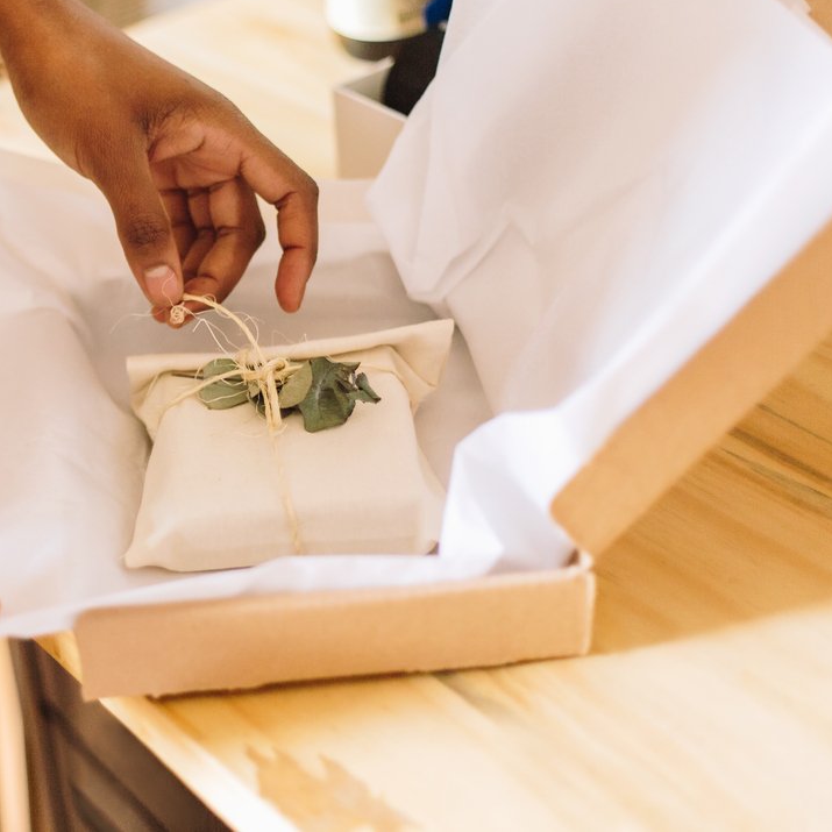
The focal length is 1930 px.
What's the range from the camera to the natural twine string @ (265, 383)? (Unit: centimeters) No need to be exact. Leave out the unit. 91
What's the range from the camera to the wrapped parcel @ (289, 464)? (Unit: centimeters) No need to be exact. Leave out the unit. 88
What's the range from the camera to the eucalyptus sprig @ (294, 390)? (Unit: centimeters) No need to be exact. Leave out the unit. 90
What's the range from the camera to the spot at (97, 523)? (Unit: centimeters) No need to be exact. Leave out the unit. 87
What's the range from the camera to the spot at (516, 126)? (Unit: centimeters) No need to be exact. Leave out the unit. 94
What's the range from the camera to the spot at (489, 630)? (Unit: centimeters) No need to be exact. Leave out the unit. 77
